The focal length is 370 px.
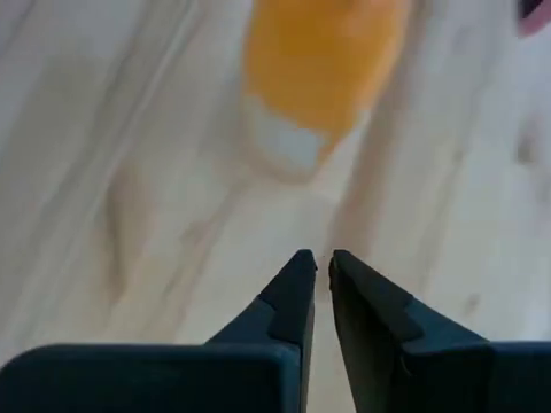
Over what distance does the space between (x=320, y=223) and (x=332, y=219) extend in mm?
10

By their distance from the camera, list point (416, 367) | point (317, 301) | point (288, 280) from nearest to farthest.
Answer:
point (416, 367)
point (288, 280)
point (317, 301)

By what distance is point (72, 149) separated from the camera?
322 millimetres

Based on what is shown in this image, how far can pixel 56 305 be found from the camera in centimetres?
29.7

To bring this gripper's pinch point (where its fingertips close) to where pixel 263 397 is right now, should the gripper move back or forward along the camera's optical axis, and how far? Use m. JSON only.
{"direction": "back", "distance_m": 0.073}

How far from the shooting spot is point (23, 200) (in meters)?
0.31

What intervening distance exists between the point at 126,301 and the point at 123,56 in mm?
215

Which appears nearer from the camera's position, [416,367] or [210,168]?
[416,367]

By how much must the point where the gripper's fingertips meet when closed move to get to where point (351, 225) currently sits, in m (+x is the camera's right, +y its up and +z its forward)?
(0.049, 0.003, 0.209)

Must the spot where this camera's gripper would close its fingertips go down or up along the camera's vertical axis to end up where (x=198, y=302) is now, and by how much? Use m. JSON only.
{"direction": "down", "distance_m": 0.058}

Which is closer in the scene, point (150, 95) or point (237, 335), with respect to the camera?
point (237, 335)

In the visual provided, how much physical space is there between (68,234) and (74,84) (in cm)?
13.3

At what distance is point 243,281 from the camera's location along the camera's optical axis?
0.30 meters

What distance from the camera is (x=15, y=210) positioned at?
1.018 feet

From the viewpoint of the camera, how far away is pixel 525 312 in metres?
0.31

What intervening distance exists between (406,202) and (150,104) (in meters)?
0.24

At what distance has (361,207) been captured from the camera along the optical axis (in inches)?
12.62

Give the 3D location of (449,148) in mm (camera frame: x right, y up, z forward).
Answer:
(161, 54, 335)

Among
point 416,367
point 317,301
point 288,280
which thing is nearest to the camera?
point 416,367

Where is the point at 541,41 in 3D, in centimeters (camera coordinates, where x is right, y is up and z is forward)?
(27.2, 16.9, 36.2)

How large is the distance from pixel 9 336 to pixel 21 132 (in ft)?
0.54

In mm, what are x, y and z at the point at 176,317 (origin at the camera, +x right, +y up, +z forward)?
(-78, -88, 298)

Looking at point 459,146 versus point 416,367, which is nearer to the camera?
point 416,367

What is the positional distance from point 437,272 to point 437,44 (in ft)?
0.73

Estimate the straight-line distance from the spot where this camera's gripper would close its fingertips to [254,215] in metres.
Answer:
0.21

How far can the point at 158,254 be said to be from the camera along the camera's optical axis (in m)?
0.31

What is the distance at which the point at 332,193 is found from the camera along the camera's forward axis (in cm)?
32.2
